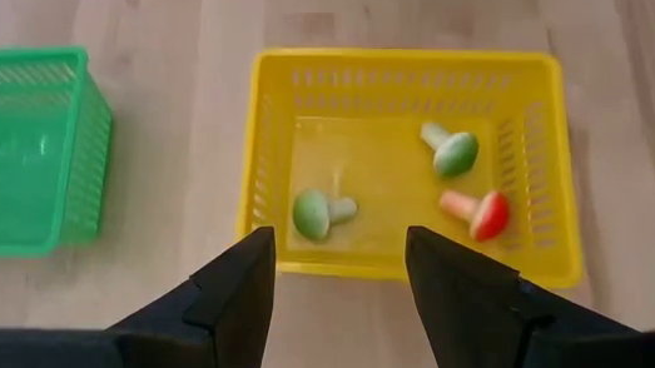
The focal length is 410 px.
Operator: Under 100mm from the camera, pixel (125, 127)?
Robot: No.
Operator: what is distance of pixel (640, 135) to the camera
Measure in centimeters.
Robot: About 25.3cm from the camera.
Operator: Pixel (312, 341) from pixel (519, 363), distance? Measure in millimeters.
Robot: About 178mm, straight-line.
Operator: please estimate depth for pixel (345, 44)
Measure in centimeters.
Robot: About 27.4cm from the camera.
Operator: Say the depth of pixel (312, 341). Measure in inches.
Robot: The camera is 8.9in from pixel (312, 341).
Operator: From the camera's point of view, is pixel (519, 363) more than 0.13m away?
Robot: No.
